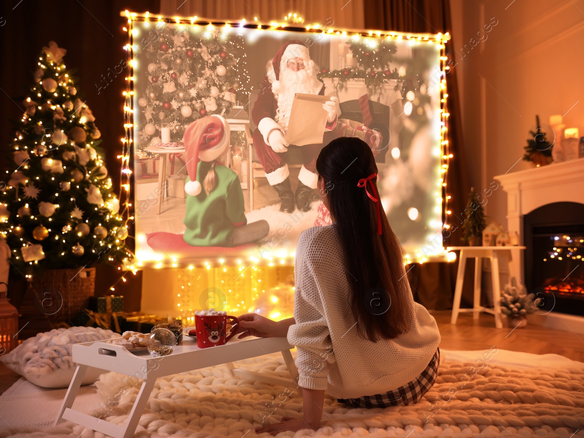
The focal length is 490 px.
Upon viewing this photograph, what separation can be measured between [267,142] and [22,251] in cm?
176

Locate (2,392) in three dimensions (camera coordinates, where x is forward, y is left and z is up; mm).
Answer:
(2060, 1206, -721)

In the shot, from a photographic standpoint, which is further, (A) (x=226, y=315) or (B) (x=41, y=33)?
(B) (x=41, y=33)

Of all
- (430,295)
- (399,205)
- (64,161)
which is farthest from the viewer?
(430,295)

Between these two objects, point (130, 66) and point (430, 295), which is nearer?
point (130, 66)

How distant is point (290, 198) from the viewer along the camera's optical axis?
12.2 feet

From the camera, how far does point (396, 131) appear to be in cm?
386

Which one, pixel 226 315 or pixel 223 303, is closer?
pixel 226 315

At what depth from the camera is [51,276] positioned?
122 inches

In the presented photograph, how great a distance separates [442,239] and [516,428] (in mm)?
2559

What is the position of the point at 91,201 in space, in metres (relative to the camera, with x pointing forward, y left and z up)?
(3.14, 1.28, 0.11)

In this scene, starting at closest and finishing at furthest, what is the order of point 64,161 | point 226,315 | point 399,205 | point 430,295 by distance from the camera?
point 226,315 → point 64,161 → point 399,205 → point 430,295

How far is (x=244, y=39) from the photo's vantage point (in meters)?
3.59

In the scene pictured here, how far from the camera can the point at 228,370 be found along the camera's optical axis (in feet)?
6.99

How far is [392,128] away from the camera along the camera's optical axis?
152 inches

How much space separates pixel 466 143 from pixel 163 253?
3.29 meters

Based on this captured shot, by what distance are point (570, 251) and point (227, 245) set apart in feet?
8.11

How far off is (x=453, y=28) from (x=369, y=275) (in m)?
4.45

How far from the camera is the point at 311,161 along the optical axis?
371 cm

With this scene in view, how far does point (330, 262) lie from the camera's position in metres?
1.40

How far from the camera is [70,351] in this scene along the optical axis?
212 centimetres

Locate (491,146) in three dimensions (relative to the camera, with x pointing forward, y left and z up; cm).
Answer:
(465, -189, 68)

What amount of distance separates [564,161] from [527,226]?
659mm
